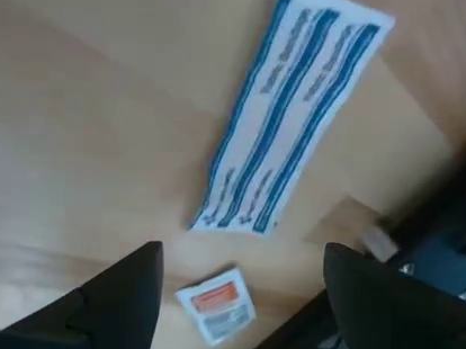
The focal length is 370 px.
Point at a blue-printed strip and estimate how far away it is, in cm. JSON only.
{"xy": [370, 29], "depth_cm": 10.0}
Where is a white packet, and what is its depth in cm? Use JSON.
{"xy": [215, 301], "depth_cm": 17.1}
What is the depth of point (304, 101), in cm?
10.9
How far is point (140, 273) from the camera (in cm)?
8.3
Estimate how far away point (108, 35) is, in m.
0.08
